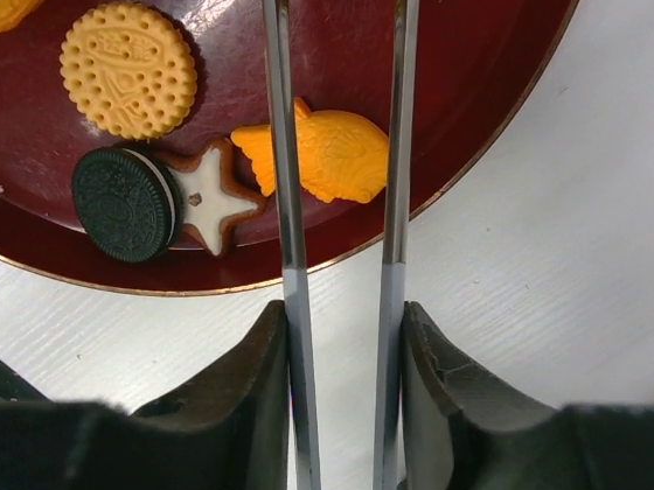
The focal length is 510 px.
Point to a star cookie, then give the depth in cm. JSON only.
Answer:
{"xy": [209, 197], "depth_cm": 20.4}

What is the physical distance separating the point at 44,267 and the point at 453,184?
6.65 inches

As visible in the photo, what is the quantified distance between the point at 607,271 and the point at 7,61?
0.26 metres

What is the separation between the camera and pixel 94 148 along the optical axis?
0.21 meters

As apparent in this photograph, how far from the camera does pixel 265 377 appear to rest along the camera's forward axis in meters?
0.09

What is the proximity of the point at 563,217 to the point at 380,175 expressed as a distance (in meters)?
0.09

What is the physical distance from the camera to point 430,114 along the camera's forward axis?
196mm

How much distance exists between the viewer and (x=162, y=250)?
0.21 metres

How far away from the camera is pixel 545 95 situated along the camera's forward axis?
0.634 ft

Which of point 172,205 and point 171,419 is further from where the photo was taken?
point 172,205

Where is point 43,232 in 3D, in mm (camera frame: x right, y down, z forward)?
(-120, -5, 220)

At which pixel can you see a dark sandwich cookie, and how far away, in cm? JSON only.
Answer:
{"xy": [124, 203], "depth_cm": 19.9}

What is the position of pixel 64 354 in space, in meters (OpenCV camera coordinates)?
(-0.128, 0.054, 0.253)

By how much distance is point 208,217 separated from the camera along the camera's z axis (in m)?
0.21

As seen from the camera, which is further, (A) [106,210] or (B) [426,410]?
(A) [106,210]

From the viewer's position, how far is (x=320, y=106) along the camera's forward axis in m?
0.20

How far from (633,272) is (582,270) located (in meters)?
0.02

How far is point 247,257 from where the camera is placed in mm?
216

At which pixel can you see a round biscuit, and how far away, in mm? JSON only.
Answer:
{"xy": [129, 85], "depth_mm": 188}

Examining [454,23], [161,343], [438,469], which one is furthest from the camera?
[161,343]

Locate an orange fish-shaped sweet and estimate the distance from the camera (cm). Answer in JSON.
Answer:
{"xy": [334, 159], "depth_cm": 18.9}
